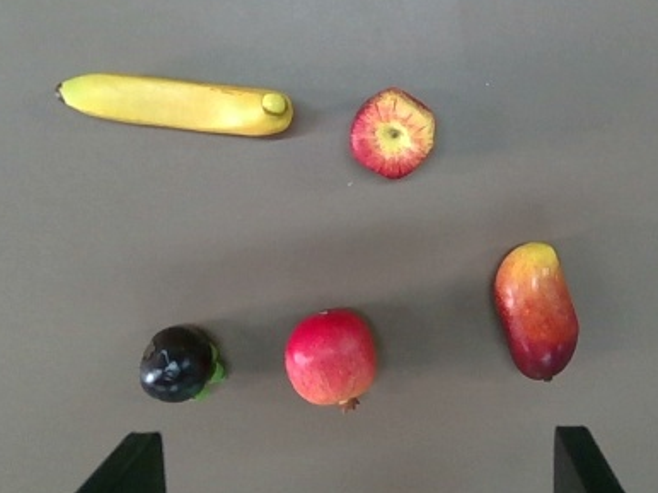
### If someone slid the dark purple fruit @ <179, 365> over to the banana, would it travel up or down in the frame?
up

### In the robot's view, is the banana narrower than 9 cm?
yes

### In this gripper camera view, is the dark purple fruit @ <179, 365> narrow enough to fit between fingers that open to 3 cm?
no

